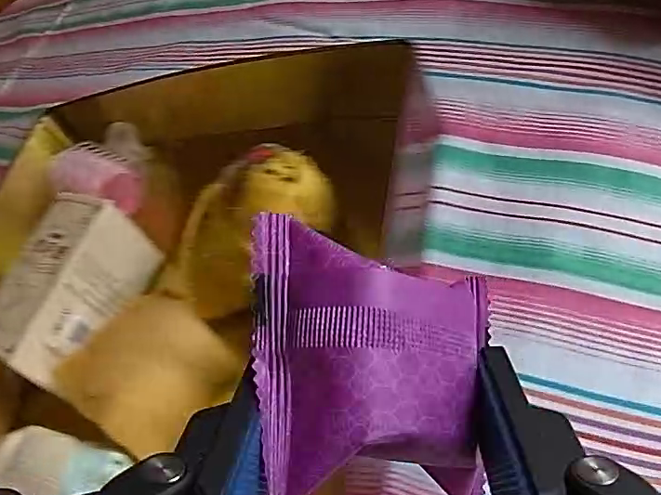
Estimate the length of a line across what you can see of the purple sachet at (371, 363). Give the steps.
Real size ≈ 4.3 cm
Opposite edges: (252, 362), (476, 364)
Size in pixels = √((476 − 252)² + (364 − 362)²) = 224 px
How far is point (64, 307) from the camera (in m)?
0.244
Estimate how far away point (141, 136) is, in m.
0.358
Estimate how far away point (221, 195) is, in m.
0.253
